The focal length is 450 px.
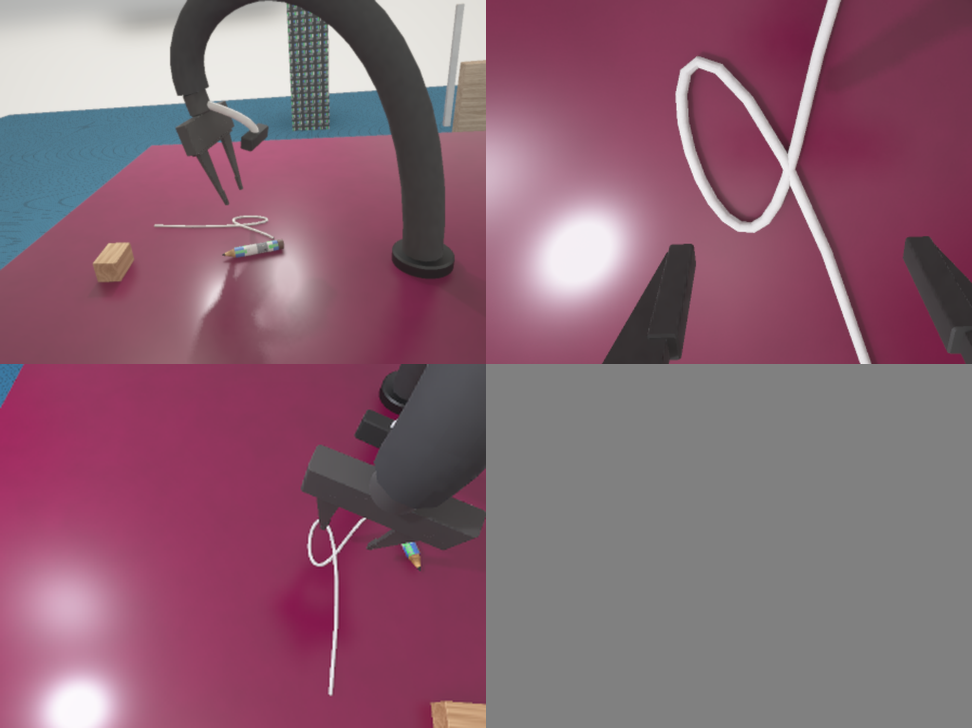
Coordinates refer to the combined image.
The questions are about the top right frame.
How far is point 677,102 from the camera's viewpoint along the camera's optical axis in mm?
174

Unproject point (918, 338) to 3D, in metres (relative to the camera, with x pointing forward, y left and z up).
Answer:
(0.195, -0.082, -0.068)

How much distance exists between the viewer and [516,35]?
179mm

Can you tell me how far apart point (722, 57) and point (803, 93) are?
1.36 inches

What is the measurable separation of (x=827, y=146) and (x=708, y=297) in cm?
8.5

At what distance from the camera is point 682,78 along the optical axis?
17.1cm

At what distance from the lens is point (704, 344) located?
209mm

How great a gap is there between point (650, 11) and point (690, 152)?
0.185 ft

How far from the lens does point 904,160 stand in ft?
0.570

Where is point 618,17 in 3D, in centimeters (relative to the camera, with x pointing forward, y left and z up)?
(17.2, 4.3, 6.4)

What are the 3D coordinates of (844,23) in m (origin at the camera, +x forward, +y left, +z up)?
(0.162, -0.043, 0.059)

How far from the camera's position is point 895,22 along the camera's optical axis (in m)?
0.160

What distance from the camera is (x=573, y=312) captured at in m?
0.213

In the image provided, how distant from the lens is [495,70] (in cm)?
18.4

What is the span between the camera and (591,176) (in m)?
0.192
